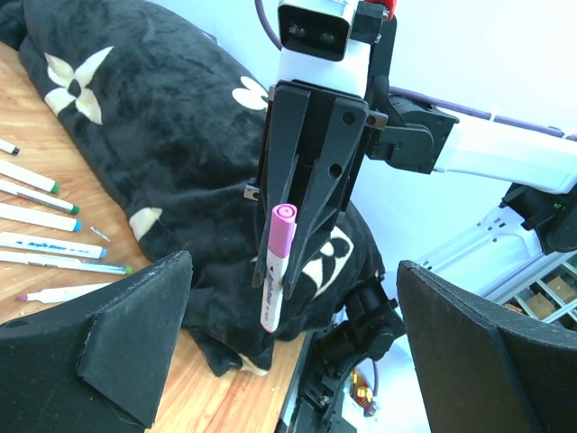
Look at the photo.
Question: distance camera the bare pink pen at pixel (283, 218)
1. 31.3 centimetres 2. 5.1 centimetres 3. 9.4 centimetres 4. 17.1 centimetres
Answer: 4

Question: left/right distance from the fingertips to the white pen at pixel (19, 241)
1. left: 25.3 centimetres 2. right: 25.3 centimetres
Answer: 1

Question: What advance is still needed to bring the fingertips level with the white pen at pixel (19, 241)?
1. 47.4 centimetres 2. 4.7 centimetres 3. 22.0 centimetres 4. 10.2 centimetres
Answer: 4

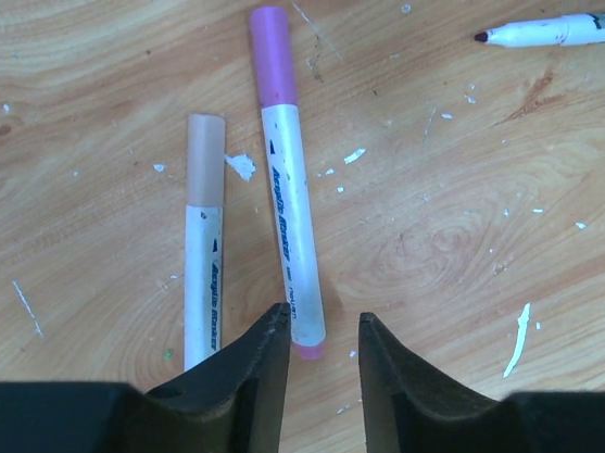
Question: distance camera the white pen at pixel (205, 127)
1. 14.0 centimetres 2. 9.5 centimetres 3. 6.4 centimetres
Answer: 1

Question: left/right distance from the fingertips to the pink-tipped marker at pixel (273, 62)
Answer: Left: 1.8 centimetres.

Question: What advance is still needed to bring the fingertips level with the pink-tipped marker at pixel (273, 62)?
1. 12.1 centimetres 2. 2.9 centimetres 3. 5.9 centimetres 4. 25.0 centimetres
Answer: 3

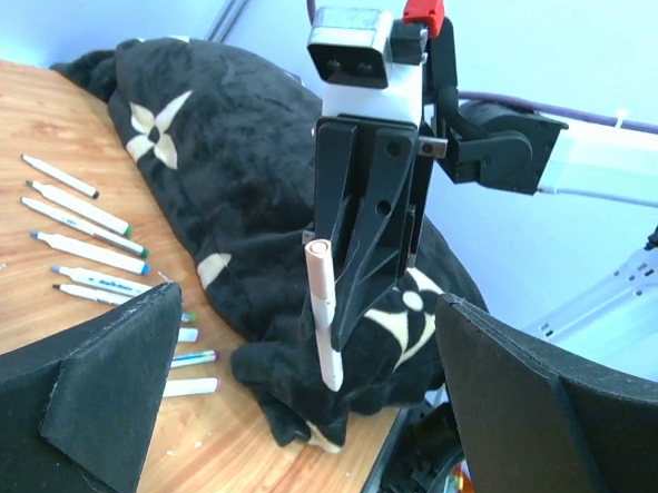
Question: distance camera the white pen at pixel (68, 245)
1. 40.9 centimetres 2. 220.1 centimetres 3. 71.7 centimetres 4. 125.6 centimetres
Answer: 1

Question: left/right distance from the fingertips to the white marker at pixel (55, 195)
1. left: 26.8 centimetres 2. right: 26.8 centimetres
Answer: 1

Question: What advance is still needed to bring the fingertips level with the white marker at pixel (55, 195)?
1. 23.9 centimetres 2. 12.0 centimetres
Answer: 1

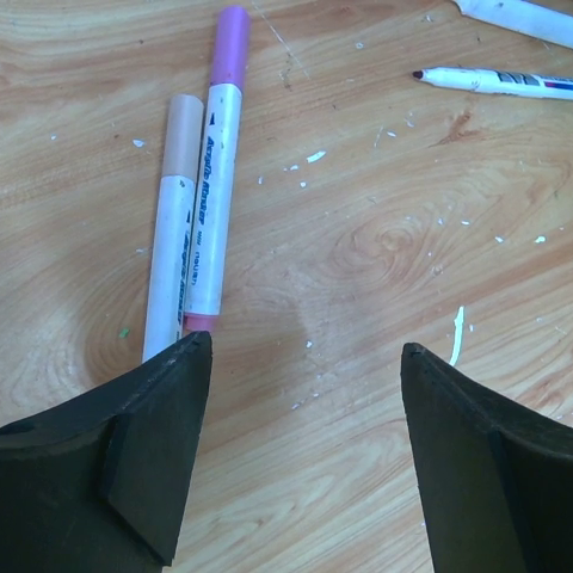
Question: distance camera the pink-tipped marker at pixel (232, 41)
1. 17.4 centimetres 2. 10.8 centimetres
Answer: 1

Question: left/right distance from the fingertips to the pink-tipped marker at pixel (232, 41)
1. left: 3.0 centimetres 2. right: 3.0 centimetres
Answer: 1

